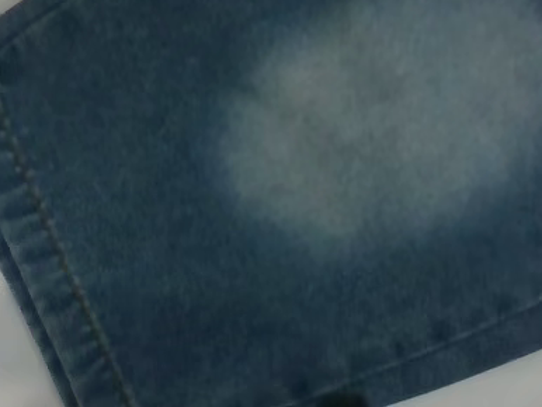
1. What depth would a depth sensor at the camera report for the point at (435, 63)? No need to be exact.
33 cm
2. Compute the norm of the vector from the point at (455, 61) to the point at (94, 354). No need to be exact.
17 cm
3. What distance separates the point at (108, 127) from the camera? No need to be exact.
32 cm
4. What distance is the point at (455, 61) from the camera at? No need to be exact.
33 cm
